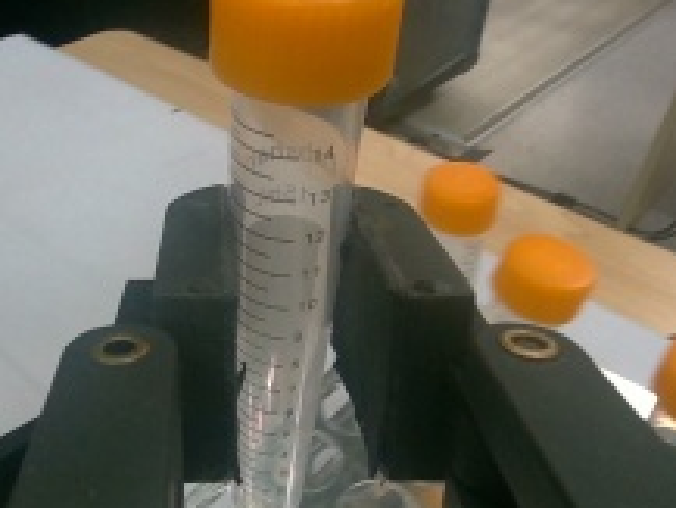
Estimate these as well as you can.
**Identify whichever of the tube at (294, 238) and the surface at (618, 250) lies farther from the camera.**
surface at (618, 250)

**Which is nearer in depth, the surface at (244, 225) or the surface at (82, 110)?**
surface at (244, 225)

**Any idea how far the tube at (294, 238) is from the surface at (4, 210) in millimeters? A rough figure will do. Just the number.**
334

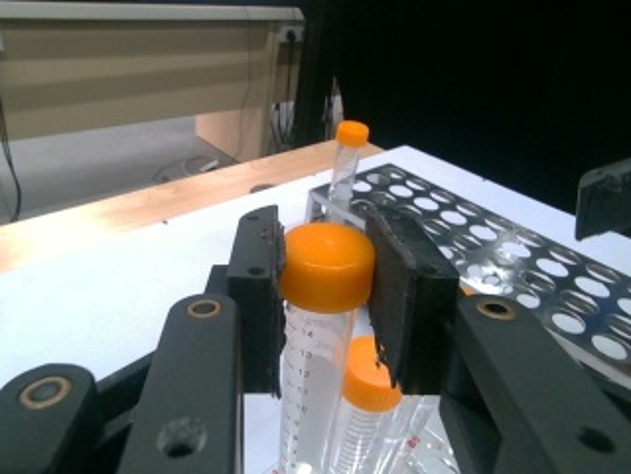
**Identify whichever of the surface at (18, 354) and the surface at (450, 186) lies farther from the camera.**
surface at (450, 186)

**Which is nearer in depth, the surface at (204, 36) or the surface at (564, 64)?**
surface at (564, 64)

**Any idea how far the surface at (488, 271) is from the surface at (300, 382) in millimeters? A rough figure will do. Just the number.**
197

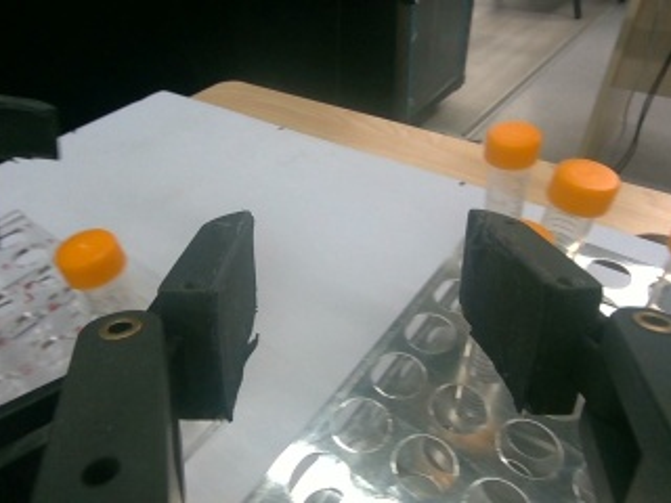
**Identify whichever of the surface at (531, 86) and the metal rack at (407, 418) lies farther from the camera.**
surface at (531, 86)

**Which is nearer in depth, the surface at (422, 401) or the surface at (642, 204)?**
surface at (422, 401)

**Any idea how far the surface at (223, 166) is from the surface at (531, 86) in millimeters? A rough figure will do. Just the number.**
2154

